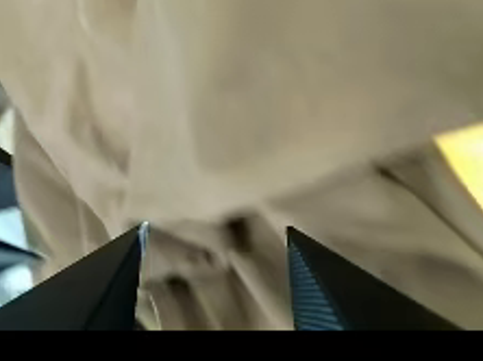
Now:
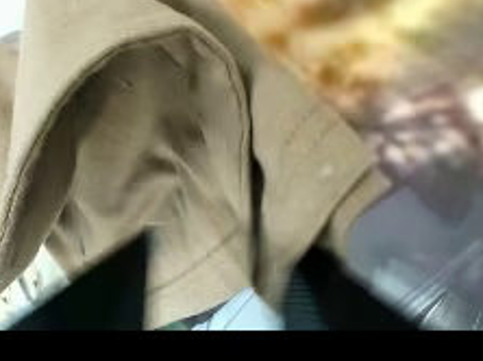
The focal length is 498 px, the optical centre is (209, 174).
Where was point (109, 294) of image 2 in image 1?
on the gripper
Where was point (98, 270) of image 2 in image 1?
on the gripper
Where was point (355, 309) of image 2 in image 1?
on the gripper
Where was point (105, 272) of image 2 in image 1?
on the gripper
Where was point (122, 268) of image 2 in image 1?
on the gripper
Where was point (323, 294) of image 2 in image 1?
on the gripper
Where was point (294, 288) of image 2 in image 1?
on the gripper
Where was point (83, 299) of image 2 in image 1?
on the gripper
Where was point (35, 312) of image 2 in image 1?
on the gripper
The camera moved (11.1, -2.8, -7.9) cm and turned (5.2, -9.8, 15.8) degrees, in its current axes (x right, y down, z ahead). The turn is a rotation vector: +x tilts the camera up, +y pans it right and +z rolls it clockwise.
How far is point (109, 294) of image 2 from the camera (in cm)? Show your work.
In image 1: it moves with the camera, so can't triangulate
Depth ≈ 13.7 cm
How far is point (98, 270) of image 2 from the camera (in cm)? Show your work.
In image 1: it moves with the camera, so can't triangulate
Depth ≈ 15.3 cm
